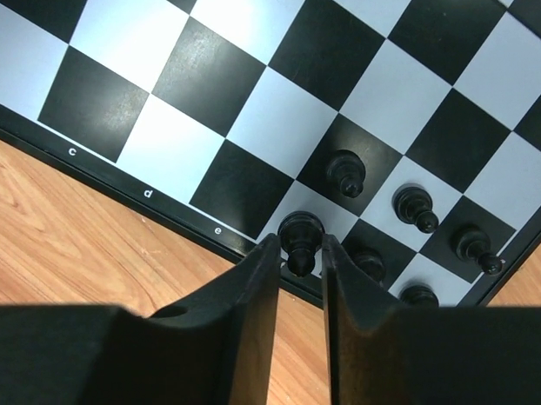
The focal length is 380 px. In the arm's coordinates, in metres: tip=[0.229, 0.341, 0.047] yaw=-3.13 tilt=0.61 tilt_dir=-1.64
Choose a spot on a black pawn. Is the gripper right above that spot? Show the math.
Black pawn: pixel (299, 229)
Where the gripper would land: (300, 243)
Error right in the image ≈ -0.001 m
Error up in the image ≈ 0.005 m
Image right, in the arm's axes = (cos(yaw), sin(yaw)) = (cos(-3.13), sin(-3.13)) = (-1.000, -0.012)
Image up, in the arm's axes = (-sin(yaw), cos(yaw)) = (0.012, -1.000)
Move = error right * image right + error up * image up = -0.001 * (-1.000, -0.012) + 0.005 * (0.012, -1.000) = (0.001, -0.005) m
New position = tip + move = (0.229, 0.341) + (0.001, -0.005) = (0.230, 0.336) m
Length of the move = sqrt(0.001^2 + (-0.005)^2) = 0.005 m
Lined up (within 0.02 m)? 0.005 < 0.02, so yes
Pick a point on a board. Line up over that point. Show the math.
Board: pixel (187, 94)
Where the gripper would land: (300, 243)
Error right in the image ≈ -0.042 m
Error up in the image ≈ 0.057 m
Image right, in the arm's axes = (cos(yaw), sin(yaw)) = (cos(-3.13), sin(-3.13)) = (-1.000, -0.012)
Image up, in the arm's axes = (-sin(yaw), cos(yaw)) = (0.012, -1.000)
Move = error right * image right + error up * image up = -0.042 * (-1.000, -0.012) + 0.057 * (0.012, -1.000) = (0.043, -0.056) m
New position = tip + move = (0.229, 0.341) + (0.043, -0.056) = (0.272, 0.285) m
Length of the move = sqrt(0.043^2 + (-0.056)^2) = 0.071 m
Lined up before moving (within 0.02 m)? 0.071 >= 0.02, so no
